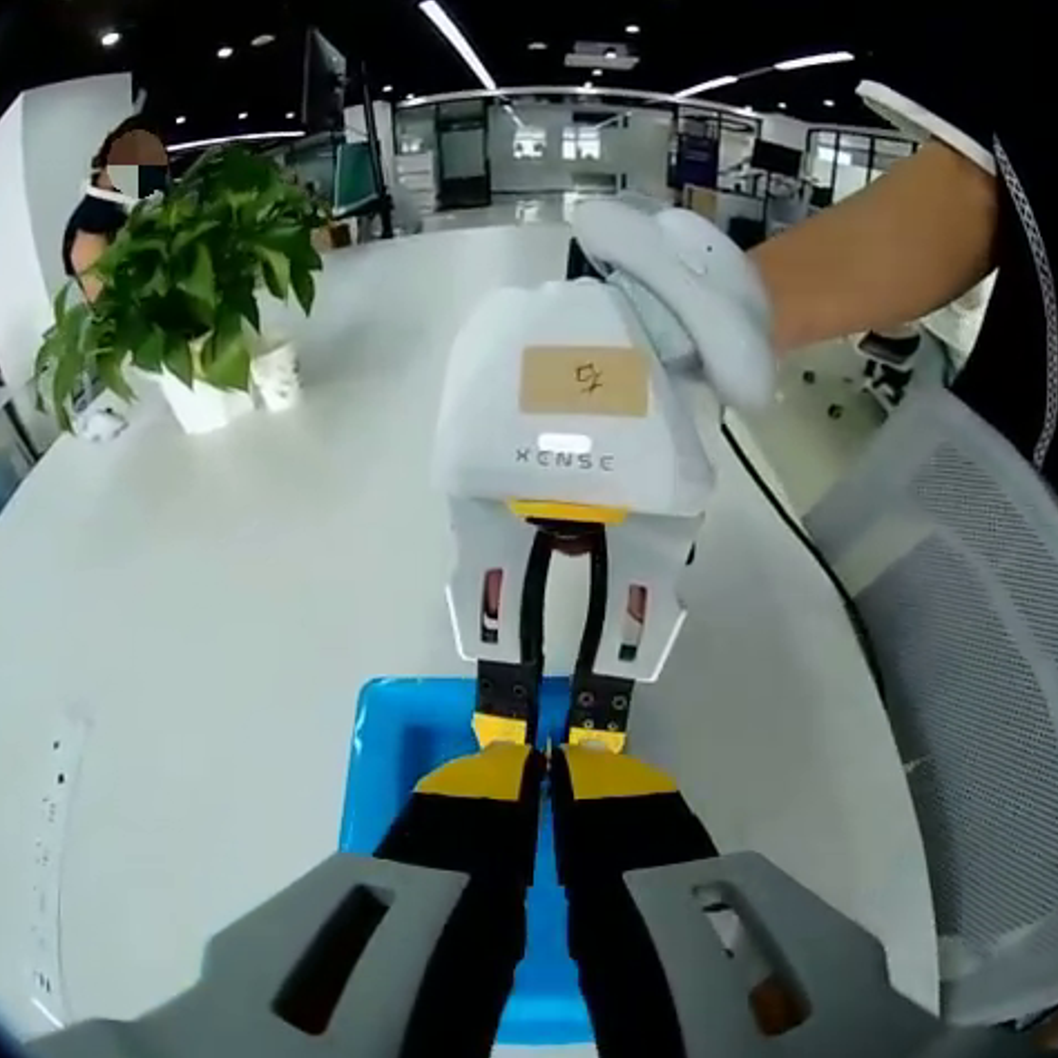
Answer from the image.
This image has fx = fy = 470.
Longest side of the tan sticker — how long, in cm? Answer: 2.6
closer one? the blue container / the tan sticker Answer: tan sticker
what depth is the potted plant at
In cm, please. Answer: 28.1
